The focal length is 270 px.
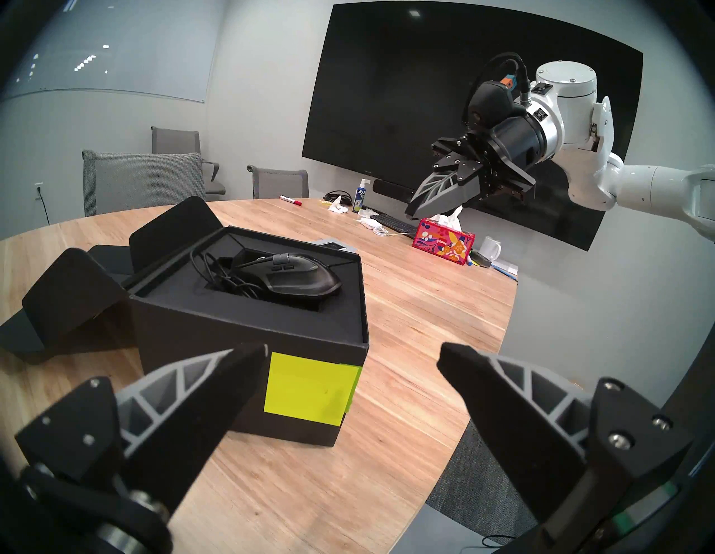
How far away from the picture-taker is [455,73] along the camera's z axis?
1153mm

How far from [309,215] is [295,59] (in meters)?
1.364

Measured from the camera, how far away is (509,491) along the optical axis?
0.985 metres

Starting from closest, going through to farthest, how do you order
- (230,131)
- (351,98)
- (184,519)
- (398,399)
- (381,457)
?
(184,519), (381,457), (398,399), (351,98), (230,131)

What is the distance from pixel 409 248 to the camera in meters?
1.108

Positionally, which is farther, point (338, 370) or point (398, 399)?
point (398, 399)

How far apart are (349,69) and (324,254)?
1493 mm

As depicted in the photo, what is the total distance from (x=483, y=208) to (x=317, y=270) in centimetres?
121.1

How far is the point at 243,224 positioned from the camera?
88.9 centimetres

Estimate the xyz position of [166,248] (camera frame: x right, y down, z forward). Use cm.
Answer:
(-29.8, -4.3, 39.9)

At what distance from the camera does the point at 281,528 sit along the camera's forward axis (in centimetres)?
20.4

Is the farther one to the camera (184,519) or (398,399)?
(398,399)

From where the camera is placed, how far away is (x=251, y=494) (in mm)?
225

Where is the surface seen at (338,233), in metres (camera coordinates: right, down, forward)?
(-0.065, -0.162, 1.053)

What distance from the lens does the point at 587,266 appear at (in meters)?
1.170

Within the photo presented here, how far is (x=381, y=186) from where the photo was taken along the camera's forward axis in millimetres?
1489

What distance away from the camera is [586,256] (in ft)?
3.814

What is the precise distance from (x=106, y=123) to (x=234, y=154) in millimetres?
1058

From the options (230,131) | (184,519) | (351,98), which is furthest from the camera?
(230,131)

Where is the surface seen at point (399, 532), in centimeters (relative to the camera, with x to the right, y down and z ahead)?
(4.2, 24.8, 22.1)

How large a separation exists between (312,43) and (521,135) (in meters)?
2.011

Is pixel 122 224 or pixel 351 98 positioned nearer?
pixel 122 224

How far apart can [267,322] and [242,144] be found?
94.44 inches
